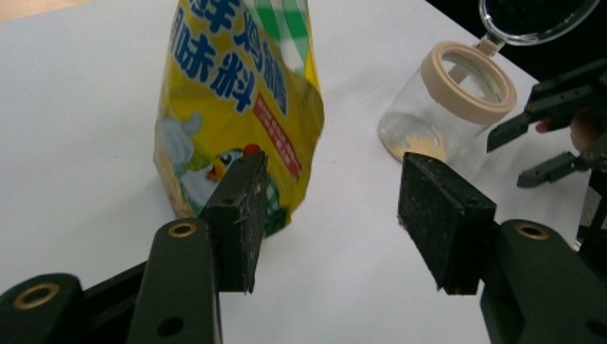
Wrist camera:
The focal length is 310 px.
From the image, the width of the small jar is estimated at 7.2 centimetres.
